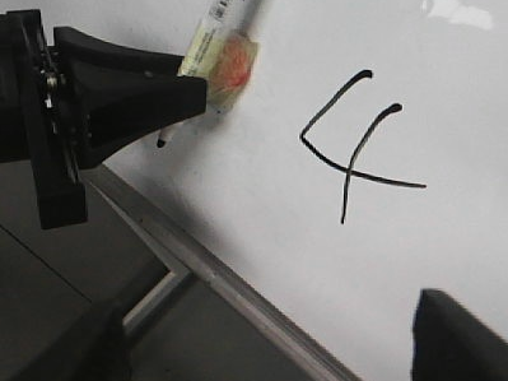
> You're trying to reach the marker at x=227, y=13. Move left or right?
Left
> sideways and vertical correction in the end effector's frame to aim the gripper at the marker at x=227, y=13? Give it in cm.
2 centimetres to the left and 4 centimetres up
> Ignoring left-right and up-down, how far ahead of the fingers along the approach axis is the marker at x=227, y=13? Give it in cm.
22 centimetres
